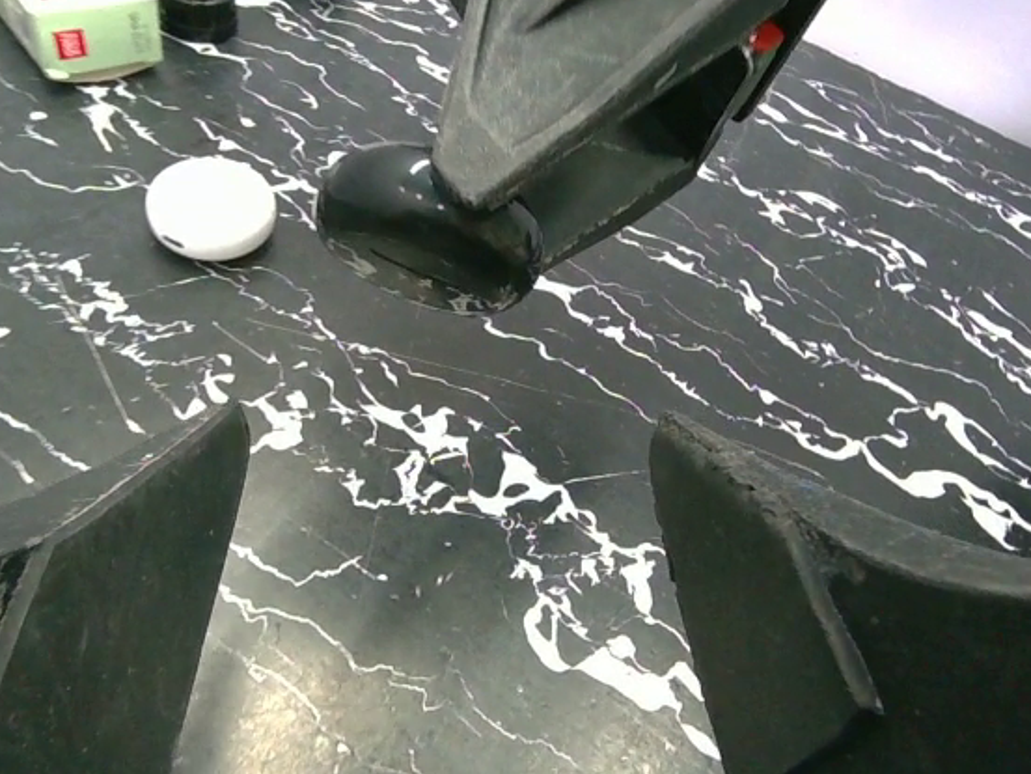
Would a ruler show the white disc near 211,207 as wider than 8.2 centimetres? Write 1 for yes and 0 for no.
0
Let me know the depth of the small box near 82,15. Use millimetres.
319 millimetres
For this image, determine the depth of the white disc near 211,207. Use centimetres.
28.7 centimetres
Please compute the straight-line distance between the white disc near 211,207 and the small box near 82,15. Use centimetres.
11.8 centimetres
